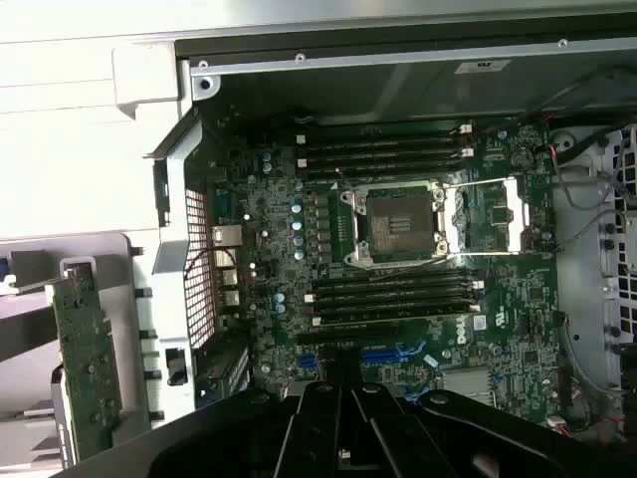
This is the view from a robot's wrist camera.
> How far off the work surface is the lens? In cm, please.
36.8 centimeters.
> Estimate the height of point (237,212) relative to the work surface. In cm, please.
1.8 centimeters.
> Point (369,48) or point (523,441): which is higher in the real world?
Point (523,441).
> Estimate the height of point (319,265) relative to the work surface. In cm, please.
1.6 centimeters.
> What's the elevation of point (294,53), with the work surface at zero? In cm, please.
16.6 centimeters.
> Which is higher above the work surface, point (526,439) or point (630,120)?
Point (526,439).
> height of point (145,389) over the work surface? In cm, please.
0.0 centimeters.
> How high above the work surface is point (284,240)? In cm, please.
1.6 centimeters.
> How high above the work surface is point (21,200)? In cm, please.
0.0 centimeters.
